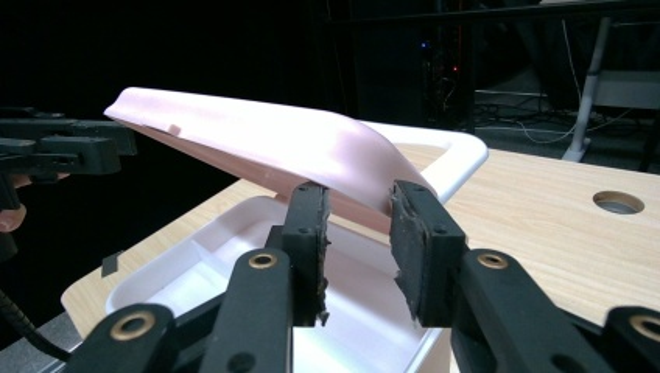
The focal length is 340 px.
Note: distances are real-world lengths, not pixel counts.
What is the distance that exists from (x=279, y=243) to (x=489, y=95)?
2400mm

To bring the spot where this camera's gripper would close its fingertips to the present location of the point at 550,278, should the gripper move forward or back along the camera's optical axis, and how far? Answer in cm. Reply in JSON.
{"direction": "forward", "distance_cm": 23.1}

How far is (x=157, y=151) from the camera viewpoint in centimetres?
120.5

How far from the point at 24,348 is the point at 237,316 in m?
1.57

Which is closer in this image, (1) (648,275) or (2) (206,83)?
(1) (648,275)

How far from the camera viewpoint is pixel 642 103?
1.31m

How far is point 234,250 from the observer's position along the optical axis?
313 millimetres

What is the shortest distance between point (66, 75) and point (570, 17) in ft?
4.67

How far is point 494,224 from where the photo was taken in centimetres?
42.5

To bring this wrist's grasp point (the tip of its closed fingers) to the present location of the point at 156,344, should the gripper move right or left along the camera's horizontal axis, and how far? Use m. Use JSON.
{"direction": "left", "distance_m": 0.035}

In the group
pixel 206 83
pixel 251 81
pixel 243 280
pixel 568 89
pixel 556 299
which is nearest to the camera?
pixel 243 280

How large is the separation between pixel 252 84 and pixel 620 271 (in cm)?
139.4

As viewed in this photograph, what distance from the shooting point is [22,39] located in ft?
2.97

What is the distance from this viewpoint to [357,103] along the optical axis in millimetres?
1769

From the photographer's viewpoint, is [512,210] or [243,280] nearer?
[243,280]

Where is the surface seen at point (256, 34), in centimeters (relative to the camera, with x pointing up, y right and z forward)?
(63.4, -30.7, 141.1)

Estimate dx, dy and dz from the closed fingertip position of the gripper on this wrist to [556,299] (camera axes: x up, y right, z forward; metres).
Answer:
(-0.103, 0.210, 0.212)

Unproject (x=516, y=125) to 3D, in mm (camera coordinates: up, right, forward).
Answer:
(346, 1058, 1909)

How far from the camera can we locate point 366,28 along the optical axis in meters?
1.33

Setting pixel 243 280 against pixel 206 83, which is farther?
pixel 206 83

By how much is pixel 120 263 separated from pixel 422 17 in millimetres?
1150

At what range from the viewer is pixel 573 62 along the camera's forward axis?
1.55 metres

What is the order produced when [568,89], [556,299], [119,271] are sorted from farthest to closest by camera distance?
[568,89] → [119,271] → [556,299]

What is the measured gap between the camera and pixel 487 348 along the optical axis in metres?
0.06

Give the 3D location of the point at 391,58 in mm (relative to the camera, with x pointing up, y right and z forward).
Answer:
(611, 296, 1610)

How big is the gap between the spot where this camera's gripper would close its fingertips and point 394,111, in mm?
1710

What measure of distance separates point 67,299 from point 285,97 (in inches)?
51.35
